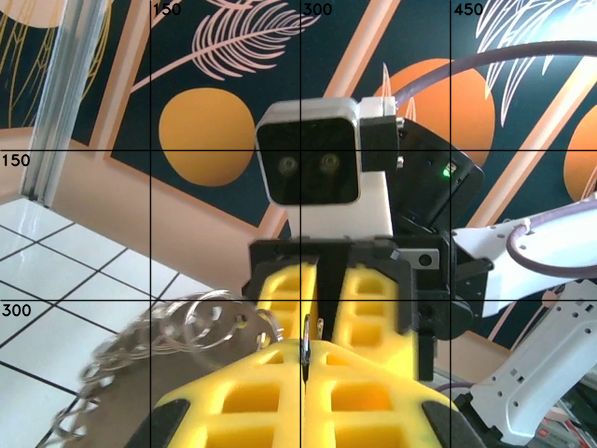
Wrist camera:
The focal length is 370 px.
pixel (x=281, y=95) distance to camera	25.2 inches
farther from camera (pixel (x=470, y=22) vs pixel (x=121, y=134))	pixel (x=121, y=134)
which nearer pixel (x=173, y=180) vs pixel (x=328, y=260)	pixel (x=328, y=260)
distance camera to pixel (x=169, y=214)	28.2 inches
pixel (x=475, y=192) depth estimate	9.9 inches
